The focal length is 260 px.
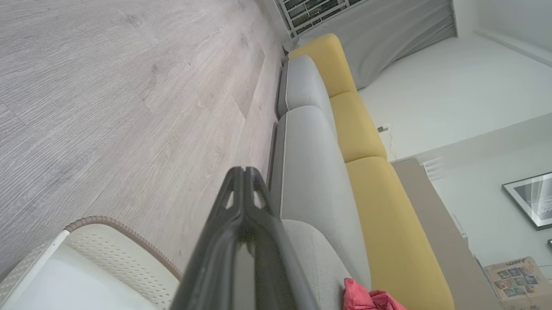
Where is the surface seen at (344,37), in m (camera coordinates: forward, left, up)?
(3.470, -0.898, 1.562)

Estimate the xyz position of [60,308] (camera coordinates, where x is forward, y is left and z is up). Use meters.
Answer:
(0.366, 0.327, -0.236)

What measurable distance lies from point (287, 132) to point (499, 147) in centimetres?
198.3

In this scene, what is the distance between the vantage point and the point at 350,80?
3089 millimetres

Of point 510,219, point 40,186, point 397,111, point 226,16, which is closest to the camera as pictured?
point 40,186

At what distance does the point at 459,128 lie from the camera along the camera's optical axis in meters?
2.463

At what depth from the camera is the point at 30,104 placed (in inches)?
17.81

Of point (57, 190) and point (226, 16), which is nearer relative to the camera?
point (57, 190)

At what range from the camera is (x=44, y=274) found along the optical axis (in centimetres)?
35.5

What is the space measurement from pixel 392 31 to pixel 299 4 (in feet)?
4.240

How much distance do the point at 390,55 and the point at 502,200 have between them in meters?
2.250

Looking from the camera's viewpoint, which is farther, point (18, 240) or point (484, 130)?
point (484, 130)

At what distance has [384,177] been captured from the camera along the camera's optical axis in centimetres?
193.5

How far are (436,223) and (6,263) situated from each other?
2.154m

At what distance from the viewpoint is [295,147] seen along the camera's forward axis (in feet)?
4.996

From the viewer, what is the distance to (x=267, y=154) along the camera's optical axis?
159.4cm

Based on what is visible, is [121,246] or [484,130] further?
[484,130]

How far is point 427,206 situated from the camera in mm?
2007

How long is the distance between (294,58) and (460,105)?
170.6 cm

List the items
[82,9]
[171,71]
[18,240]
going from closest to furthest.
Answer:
[18,240], [82,9], [171,71]

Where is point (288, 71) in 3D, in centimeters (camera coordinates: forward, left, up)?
(252.5, -12.0, 81.4)

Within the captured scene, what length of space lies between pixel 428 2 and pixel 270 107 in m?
2.848

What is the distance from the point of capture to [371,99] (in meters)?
3.389
